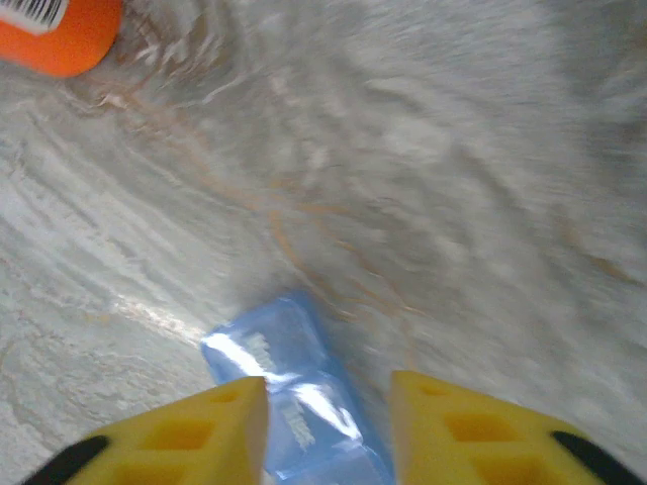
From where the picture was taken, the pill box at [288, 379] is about fourteen centimetres away.
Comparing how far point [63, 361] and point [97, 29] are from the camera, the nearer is point [97, 29].
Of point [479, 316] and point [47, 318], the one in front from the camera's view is point [479, 316].
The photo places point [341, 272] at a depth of fifteen centimetres.
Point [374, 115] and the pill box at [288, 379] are ten centimetres apart.
